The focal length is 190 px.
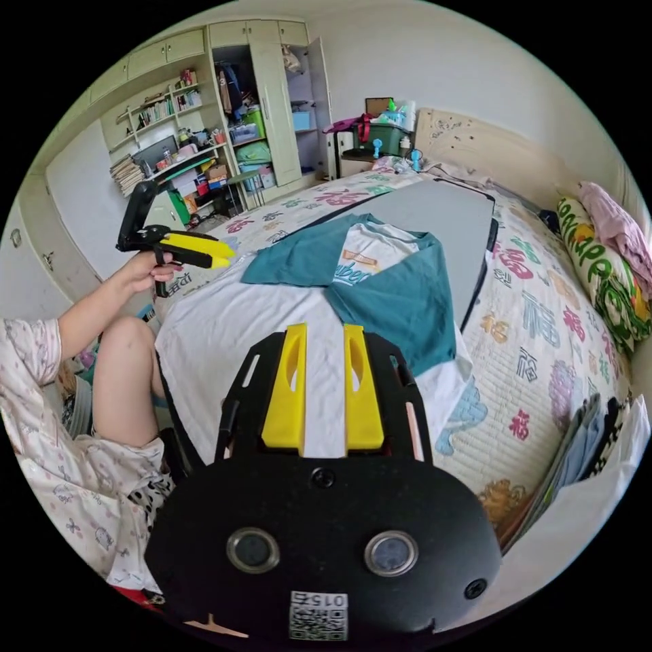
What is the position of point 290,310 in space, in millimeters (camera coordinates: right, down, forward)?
(-99, -65, 590)

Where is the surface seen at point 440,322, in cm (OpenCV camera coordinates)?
(33.6, -2.5, 48.6)

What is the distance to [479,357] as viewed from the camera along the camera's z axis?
449 millimetres

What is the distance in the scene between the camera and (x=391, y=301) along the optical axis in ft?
1.797

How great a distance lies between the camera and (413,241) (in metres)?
0.736

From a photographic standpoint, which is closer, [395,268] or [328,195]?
[395,268]

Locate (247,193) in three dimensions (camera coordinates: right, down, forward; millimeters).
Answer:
(-1598, -2942, 3310)

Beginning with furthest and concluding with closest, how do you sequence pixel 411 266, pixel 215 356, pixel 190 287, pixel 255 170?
1. pixel 255 170
2. pixel 190 287
3. pixel 411 266
4. pixel 215 356

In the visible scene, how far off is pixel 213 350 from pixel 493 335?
0.897 metres

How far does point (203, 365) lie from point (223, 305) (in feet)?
0.774

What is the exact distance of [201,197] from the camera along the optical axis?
118.97 inches

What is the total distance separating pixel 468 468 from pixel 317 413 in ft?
1.304

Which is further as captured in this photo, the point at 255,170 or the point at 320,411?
the point at 255,170

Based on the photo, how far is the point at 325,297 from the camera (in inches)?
23.65

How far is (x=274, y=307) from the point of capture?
604mm

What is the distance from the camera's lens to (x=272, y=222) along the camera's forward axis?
107.1 cm

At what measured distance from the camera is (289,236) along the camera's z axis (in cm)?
85.4

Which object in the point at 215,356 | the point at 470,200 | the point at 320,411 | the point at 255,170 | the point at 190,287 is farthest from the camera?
the point at 255,170

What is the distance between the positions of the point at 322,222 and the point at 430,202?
88.1 centimetres

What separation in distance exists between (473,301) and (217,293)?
95.1 cm

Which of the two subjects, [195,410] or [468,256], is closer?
[195,410]

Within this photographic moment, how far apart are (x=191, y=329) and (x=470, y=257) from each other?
3.877 feet

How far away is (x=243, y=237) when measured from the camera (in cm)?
99.9
